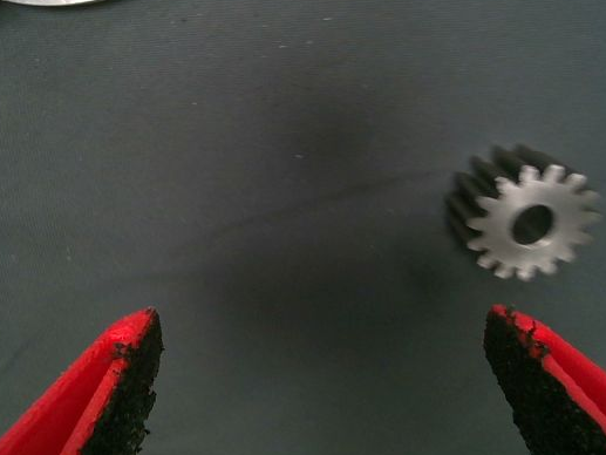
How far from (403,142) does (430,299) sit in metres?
0.069

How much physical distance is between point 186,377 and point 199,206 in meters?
0.085

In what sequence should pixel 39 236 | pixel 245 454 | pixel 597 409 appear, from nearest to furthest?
pixel 597 409 < pixel 39 236 < pixel 245 454

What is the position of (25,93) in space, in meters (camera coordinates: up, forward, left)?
(0.046, 0.148, 0.095)

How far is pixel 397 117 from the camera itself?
158 millimetres

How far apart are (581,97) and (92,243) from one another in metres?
0.188

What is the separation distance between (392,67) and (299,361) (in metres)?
0.129

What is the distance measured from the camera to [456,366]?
206mm

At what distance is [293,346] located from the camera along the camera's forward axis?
0.655ft

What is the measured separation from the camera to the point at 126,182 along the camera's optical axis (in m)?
0.164

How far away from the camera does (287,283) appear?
0.609 feet

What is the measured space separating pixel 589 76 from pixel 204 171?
13.8 cm

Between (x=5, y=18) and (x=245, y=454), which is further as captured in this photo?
(x=245, y=454)

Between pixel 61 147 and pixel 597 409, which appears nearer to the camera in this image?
pixel 597 409

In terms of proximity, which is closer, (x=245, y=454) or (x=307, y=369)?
(x=307, y=369)

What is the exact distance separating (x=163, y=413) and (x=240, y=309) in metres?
0.073

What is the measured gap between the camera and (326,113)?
0.514 feet

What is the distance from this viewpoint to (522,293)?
0.192m

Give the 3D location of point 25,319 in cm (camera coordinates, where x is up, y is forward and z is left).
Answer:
(-4.0, 18.9, 12.0)

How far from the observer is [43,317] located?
0.189 metres

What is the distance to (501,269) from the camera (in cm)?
16.2

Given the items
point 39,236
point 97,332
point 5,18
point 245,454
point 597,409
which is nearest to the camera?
point 597,409

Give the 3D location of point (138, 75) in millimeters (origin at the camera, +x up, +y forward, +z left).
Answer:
(51, 148, 55)
